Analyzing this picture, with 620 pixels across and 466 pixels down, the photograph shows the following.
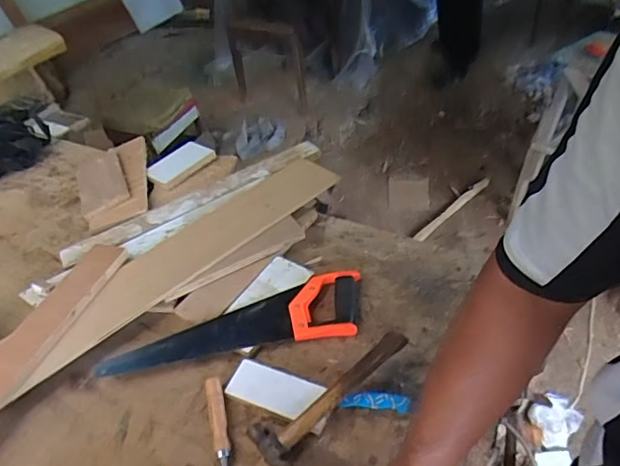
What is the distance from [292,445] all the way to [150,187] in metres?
0.701

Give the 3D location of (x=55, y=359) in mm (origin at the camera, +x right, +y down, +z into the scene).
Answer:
(-405, 202, 772)

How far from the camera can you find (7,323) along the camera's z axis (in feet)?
2.802

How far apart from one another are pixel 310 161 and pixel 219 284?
380 mm

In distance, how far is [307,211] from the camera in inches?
38.38

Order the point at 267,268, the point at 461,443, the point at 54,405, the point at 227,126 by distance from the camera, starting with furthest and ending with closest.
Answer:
the point at 227,126, the point at 267,268, the point at 54,405, the point at 461,443

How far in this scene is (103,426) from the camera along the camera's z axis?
2.308 ft

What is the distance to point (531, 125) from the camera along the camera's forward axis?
96.59 inches

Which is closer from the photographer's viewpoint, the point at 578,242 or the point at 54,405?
the point at 578,242

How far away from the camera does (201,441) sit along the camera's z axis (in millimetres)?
680

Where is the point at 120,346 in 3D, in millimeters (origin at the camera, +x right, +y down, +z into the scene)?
(-317, 190, 808)

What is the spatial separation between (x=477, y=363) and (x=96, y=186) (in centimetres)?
93.5

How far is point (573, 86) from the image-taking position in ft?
5.322

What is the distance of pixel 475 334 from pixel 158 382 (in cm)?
50.4

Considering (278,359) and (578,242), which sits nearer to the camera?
(578,242)

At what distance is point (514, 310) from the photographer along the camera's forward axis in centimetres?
45.5

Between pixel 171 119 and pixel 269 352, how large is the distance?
1.623m

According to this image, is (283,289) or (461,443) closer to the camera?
(461,443)

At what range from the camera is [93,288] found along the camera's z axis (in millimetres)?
836

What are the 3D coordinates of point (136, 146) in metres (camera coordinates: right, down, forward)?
(-0.426, -0.211, 1.186)

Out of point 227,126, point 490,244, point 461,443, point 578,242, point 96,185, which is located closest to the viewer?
point 578,242

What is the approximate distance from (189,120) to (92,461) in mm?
1805

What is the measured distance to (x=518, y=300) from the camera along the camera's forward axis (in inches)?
17.81
